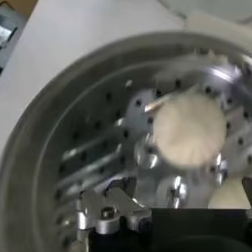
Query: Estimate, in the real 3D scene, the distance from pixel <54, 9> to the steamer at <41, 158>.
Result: Pixel <54, 9> and the steamer at <41, 158> are 29.4 centimeters apart.
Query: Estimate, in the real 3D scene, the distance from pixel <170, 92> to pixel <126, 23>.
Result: Pixel <170, 92> and pixel <126, 23> are 21.2 centimeters apart.
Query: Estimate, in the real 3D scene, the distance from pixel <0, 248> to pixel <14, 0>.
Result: Pixel <0, 248> and pixel <14, 0> are 126.5 centimeters apart.
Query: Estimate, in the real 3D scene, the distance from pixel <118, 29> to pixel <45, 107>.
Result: Pixel <118, 29> and pixel <45, 107> are 26.6 centimeters apart.
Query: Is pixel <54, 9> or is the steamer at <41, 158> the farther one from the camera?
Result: Looking at pixel <54, 9> and the steamer at <41, 158>, the one further back is pixel <54, 9>.
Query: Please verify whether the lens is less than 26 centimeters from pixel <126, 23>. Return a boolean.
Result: false
